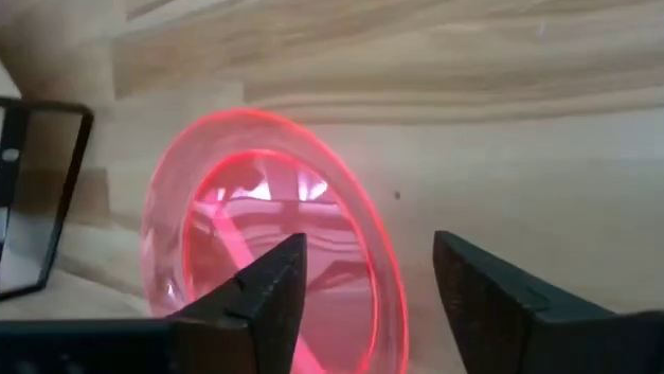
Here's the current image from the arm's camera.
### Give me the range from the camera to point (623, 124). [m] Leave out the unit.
0.089

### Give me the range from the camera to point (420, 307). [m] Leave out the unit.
0.125

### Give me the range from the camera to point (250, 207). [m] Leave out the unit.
0.168

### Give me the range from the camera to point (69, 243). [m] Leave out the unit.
0.288

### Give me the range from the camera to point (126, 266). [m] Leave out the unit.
0.240

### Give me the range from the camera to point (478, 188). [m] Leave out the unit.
0.110

